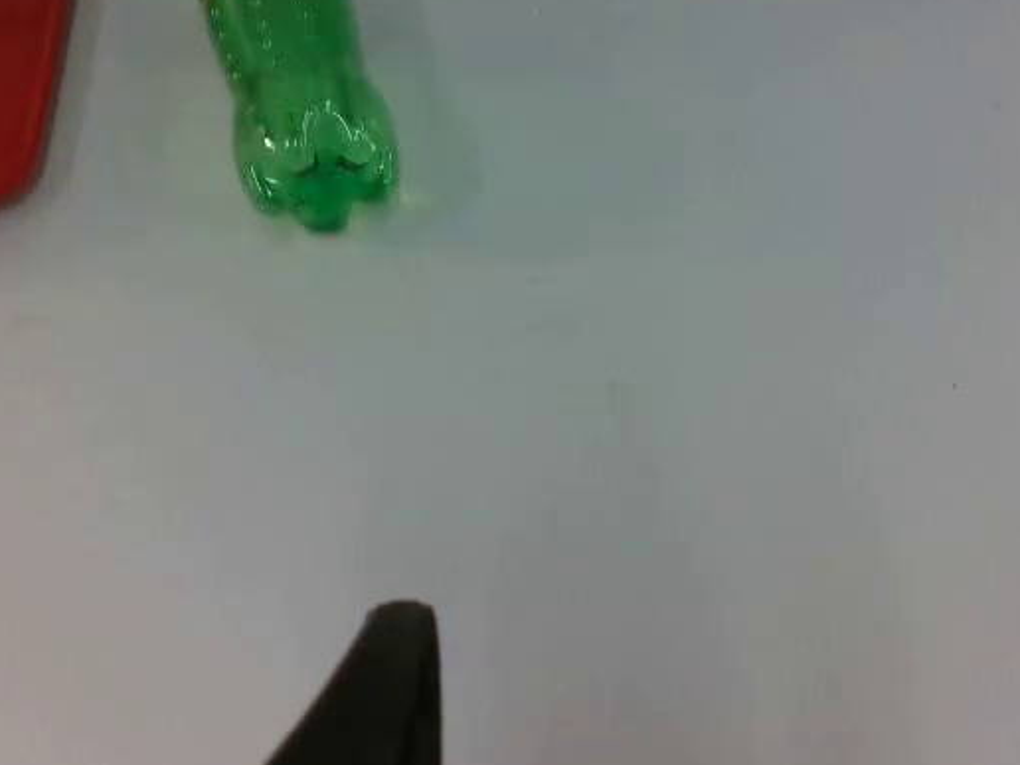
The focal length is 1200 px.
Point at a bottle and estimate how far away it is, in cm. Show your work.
Location: (317, 143)
Edge pixels: (219, 49), (354, 19)
Apparent size = √((354 − 219)² + (49 − 19)²) = 138 px
Real size ≈ 5.5 cm
Distance from the camera = focal length × real size / apparent size = 1200 × 5.5 / 138 = 47.8 cm
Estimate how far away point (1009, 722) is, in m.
0.377
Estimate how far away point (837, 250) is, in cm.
47.5
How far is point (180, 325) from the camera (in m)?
0.453
